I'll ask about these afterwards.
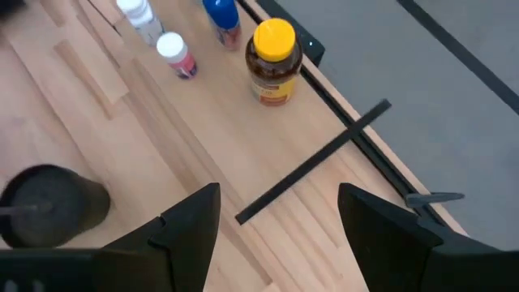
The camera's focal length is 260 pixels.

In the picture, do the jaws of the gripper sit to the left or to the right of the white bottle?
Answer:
Right.
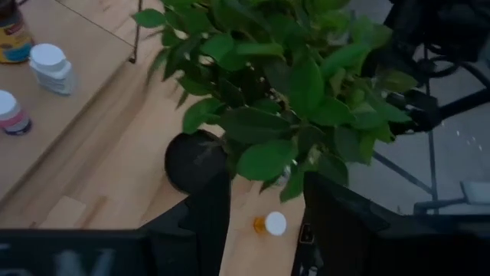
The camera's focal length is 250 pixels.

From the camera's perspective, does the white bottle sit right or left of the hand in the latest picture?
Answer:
Left.
